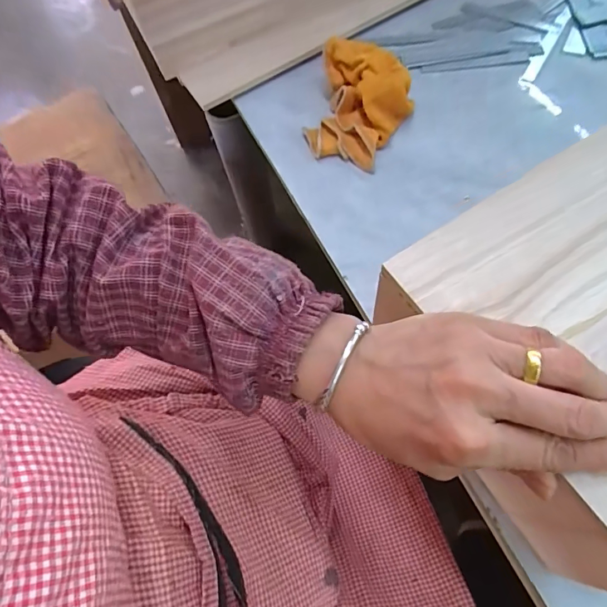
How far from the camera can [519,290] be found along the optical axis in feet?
0.775

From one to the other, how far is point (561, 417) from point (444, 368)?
49mm

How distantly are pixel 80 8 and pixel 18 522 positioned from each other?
233.3 centimetres

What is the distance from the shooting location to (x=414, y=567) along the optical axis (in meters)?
0.407

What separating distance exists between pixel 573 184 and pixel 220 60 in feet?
1.338

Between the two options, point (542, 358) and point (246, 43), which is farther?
point (246, 43)

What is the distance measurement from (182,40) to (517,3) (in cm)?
40.4

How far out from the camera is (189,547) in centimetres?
28.8

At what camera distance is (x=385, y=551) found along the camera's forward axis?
0.420 m

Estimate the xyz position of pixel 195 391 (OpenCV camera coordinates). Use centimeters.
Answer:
(-10.3, 8.4, 41.0)

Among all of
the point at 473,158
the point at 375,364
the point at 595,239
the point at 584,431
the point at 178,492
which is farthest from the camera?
the point at 473,158

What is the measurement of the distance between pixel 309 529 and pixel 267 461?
69 millimetres

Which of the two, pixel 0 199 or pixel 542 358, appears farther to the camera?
pixel 0 199

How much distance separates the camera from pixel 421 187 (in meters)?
0.432

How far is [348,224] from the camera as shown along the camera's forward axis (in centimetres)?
41.2

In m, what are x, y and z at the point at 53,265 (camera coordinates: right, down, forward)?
(-0.133, -0.020, 0.229)

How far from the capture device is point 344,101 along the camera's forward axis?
45.4 centimetres

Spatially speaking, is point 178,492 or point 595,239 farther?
point 178,492

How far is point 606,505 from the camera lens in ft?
0.617

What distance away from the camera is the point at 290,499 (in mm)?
389

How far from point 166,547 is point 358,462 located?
0.242 m

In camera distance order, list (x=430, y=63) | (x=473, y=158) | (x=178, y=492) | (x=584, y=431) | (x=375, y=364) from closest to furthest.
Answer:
(x=584, y=431), (x=375, y=364), (x=178, y=492), (x=473, y=158), (x=430, y=63)

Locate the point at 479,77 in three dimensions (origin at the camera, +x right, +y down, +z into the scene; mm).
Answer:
(196, -252, 479)
